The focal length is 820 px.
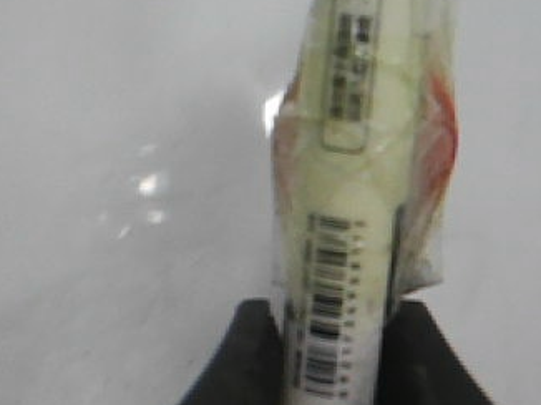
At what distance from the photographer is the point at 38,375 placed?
174 mm

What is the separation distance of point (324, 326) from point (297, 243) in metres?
0.010

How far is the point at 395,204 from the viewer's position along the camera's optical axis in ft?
0.313

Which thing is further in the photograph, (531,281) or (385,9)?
(531,281)

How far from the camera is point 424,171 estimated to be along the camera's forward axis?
0.103 meters

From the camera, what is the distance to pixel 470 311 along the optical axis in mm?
196

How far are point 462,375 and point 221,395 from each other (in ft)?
0.089

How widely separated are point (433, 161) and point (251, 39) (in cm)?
8.0

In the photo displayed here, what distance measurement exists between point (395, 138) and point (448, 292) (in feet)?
0.361

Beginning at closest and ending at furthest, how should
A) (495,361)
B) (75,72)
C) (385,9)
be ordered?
(385,9)
(75,72)
(495,361)

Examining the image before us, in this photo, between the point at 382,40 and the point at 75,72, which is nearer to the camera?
the point at 382,40

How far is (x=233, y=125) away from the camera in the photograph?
6.97 inches

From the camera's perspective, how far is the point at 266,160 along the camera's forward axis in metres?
0.180

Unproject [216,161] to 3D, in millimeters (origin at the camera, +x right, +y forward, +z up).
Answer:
(-12, 177, 9)

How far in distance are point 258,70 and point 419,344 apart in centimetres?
9.2

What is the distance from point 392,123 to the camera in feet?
0.297

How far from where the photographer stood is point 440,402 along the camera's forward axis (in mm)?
87

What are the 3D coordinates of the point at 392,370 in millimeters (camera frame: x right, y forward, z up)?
(14, 98, -20)

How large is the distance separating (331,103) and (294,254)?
0.019 meters

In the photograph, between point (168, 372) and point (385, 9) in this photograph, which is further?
point (168, 372)

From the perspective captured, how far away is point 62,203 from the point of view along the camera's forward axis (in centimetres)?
17.1

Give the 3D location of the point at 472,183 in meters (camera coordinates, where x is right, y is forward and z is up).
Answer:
(0.048, 0.193, 0.004)

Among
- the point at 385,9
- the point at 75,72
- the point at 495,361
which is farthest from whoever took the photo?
the point at 495,361
